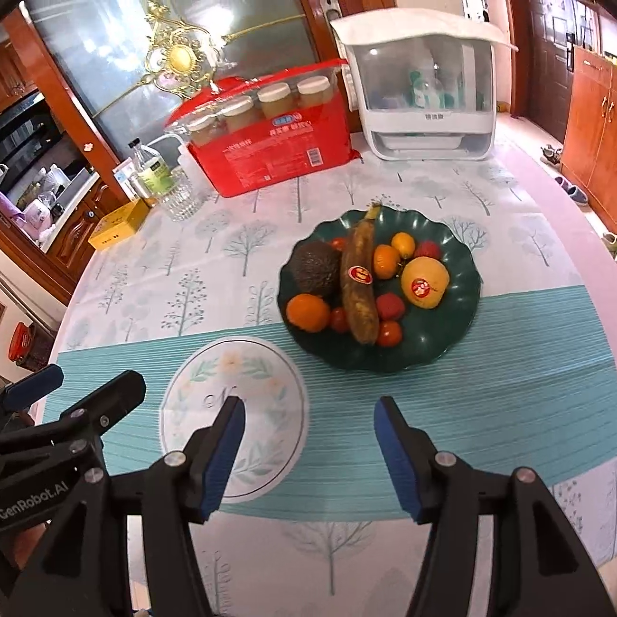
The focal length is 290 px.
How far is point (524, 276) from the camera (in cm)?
29.8
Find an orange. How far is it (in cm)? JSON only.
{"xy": [306, 311], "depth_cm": 30.1}
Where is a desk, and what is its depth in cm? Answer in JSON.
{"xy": [545, 379], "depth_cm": 23.5}
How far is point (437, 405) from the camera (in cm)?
26.3
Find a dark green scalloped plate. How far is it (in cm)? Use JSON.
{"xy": [450, 342], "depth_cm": 26.3}
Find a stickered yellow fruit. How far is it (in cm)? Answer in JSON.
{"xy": [425, 282], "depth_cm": 27.7}
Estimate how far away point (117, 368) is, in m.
0.403
